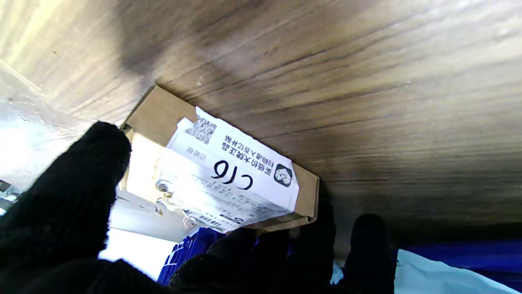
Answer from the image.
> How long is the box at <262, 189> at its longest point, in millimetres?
Around 95 mm, longest side.
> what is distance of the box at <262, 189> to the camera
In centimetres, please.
Depth: 11 cm.
